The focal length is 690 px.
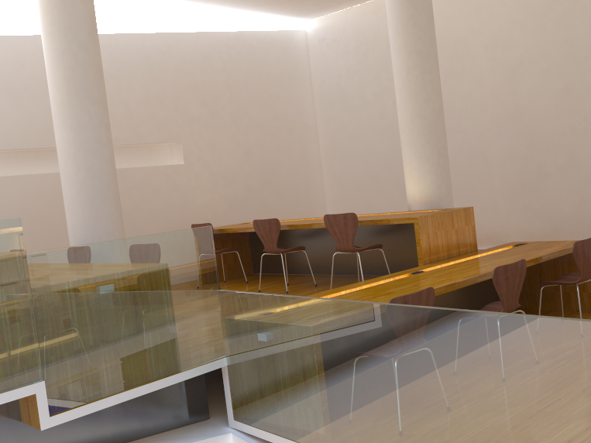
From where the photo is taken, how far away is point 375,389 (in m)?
3.01

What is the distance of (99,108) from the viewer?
18.1 feet

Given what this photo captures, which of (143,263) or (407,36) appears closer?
(143,263)

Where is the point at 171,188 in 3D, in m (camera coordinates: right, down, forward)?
(-1.44, -0.38, 8.08)

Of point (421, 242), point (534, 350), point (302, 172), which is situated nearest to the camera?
point (534, 350)

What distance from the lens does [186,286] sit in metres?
3.86

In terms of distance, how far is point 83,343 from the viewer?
3.41m

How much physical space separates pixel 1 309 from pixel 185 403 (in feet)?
4.45

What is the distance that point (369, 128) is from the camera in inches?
351

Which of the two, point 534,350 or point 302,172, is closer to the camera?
point 534,350

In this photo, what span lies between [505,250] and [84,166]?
3434mm

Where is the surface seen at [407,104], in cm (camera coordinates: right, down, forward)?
(102, -107, 623)

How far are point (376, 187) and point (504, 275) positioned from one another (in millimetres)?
4881

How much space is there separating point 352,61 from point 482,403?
278 inches

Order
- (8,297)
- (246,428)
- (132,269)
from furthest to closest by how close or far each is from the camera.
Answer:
1. (246,428)
2. (132,269)
3. (8,297)

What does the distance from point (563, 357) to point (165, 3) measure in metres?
6.93

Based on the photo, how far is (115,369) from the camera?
11.6 feet

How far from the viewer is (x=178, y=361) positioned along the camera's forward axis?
3.80 m

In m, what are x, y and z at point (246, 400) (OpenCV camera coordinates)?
(-0.27, 1.01, 3.90)

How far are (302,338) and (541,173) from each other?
4.70m

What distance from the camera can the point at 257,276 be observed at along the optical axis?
787cm

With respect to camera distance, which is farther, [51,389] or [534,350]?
[51,389]

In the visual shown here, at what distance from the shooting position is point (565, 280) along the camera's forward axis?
5148mm
